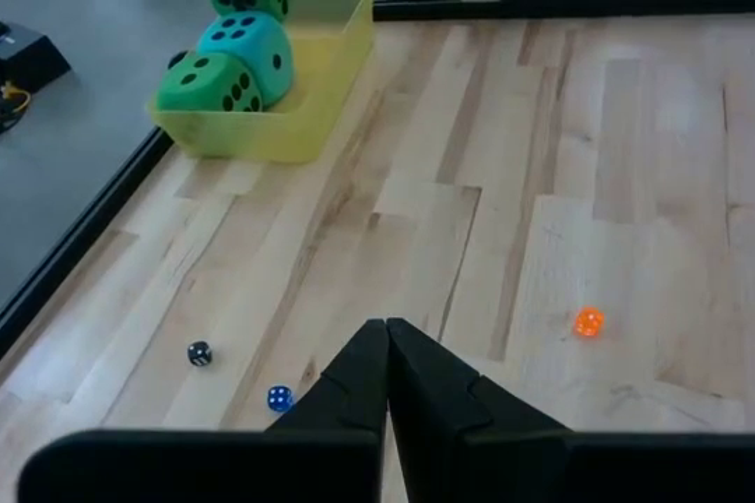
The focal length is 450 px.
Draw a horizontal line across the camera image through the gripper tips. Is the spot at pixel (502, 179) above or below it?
In the camera image, the spot at pixel (502, 179) is above the gripper tips.
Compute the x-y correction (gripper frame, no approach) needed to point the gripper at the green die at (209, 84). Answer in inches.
It's 5.6 inches to the left and 2.5 inches up in the gripper's frame.
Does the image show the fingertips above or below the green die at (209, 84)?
The fingertips appear below the green die at (209, 84) in the image.
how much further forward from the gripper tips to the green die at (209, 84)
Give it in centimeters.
Around 37.0 centimeters forward.
